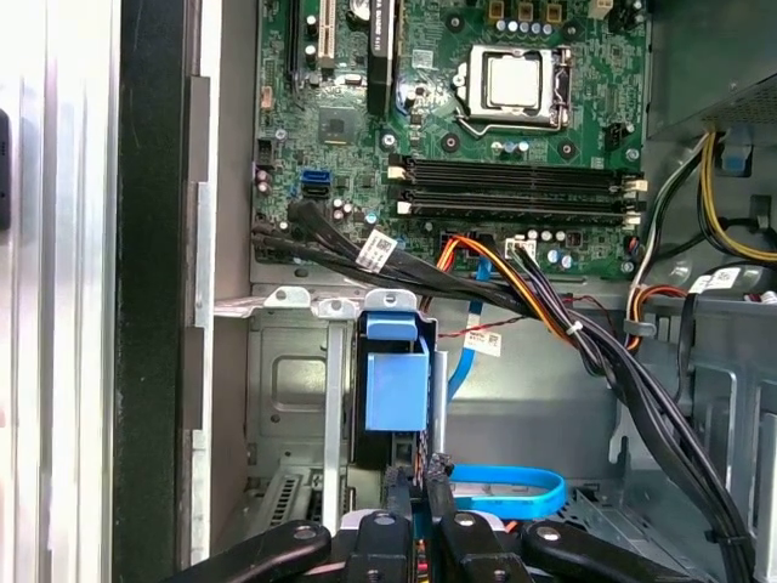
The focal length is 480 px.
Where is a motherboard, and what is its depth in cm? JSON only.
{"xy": [432, 120], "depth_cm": 29.8}
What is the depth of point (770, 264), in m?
0.260
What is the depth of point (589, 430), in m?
0.330
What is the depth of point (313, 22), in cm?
28.2
